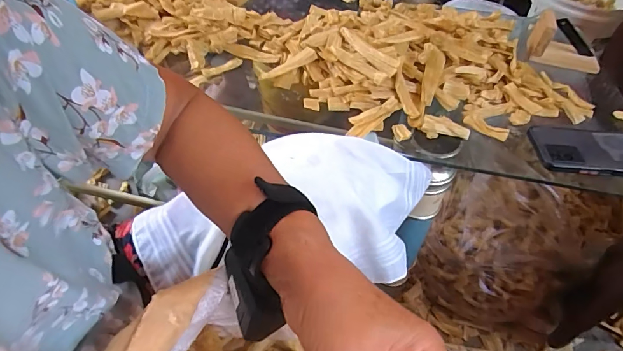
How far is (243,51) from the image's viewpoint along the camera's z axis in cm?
60.8

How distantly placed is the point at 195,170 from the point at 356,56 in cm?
34.7

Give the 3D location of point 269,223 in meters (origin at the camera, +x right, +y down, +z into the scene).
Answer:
(-0.026, 0.031, 0.245)

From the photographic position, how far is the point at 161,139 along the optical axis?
1.045ft

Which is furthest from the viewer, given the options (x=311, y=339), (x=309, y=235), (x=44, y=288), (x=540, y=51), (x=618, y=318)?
(x=618, y=318)

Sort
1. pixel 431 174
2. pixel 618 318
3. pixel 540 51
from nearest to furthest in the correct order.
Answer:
pixel 431 174 < pixel 540 51 < pixel 618 318

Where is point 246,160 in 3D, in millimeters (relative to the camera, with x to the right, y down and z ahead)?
(-48, -11, 283)

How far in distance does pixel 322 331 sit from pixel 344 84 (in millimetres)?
411

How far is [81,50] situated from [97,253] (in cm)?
20.3

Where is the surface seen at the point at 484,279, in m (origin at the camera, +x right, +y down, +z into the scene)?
(0.325, 0.194, 0.691)

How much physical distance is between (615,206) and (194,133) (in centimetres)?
85.4

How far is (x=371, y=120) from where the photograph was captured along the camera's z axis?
496 millimetres

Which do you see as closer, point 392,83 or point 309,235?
point 309,235

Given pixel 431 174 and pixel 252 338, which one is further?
pixel 431 174

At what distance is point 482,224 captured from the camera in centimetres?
70.8

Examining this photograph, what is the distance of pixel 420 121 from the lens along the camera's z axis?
1.651 feet

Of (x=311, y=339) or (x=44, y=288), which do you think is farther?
(x=44, y=288)

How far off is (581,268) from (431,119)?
434 millimetres

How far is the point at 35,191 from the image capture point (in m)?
0.25

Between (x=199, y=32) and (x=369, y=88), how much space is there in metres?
0.29

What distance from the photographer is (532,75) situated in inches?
21.99

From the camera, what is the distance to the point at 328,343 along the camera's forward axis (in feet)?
0.62

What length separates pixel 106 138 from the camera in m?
0.27
